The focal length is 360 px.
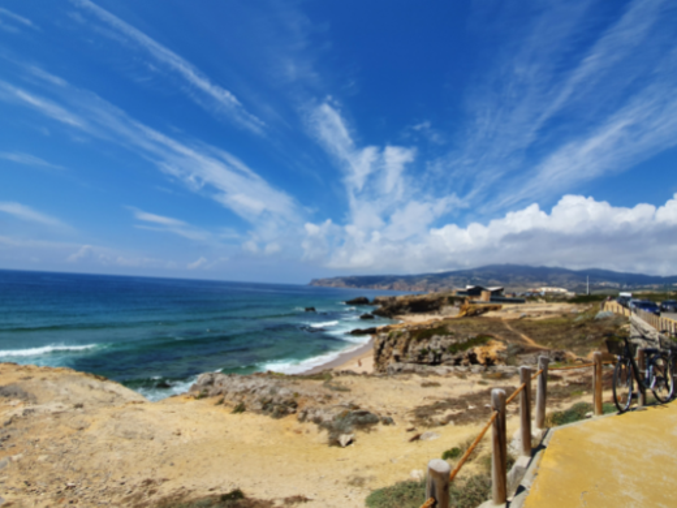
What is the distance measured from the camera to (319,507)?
21.9 ft

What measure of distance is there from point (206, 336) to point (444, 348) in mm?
28722

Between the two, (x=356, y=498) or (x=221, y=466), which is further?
(x=221, y=466)

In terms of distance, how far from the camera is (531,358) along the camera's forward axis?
20878 millimetres

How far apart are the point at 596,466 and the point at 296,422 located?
1015 cm

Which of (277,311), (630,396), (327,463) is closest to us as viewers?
(630,396)

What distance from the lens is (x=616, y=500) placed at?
412cm

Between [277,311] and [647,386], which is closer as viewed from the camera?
[647,386]

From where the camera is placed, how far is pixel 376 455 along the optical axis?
368 inches

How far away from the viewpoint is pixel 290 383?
55.7 ft

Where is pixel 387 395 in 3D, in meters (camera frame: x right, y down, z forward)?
(2.20, 6.36, 15.78)

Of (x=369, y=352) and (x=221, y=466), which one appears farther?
(x=369, y=352)

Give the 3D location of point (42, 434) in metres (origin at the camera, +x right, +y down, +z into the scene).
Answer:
(-10.05, 6.18, 12.39)

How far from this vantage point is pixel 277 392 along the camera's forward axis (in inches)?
616

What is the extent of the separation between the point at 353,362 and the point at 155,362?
683 inches

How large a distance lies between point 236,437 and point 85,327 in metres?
45.2

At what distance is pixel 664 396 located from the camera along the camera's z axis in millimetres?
8470

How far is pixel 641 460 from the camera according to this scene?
5.09 metres

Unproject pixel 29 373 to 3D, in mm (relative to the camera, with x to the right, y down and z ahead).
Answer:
(-16956, 6626, 20053)

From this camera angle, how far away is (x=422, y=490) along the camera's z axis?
21.5 feet

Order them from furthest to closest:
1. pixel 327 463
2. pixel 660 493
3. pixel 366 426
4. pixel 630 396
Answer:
pixel 366 426 → pixel 327 463 → pixel 630 396 → pixel 660 493

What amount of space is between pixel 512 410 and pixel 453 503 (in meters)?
7.13

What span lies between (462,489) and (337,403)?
30.0 feet
